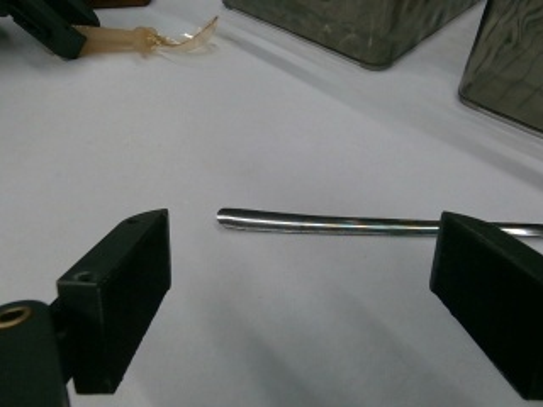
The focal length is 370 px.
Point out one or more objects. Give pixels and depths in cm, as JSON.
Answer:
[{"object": "smooth metal spoon", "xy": [380, 224], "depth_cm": 14.4}]

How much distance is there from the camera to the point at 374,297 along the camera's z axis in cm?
12.8

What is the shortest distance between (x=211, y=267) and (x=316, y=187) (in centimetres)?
5.6

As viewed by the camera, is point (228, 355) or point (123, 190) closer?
point (228, 355)

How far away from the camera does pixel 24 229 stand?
162mm

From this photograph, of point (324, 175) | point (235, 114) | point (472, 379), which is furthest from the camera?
point (235, 114)

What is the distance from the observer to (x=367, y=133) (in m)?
0.179

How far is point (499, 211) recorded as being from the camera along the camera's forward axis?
145mm

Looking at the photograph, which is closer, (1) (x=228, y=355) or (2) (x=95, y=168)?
(1) (x=228, y=355)

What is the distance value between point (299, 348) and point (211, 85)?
0.518 ft

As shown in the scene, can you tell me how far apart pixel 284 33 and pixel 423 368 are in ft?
0.702

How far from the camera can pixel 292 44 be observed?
235mm

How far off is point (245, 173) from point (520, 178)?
11.6 cm

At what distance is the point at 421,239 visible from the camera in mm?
140

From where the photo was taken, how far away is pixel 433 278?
0.098 metres

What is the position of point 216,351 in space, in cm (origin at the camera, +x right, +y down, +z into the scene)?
(-1.8, 4.9, 12.1)

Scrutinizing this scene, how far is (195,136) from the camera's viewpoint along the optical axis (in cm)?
18.9

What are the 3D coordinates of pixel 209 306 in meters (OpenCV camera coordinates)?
(-0.022, 0.037, 0.132)
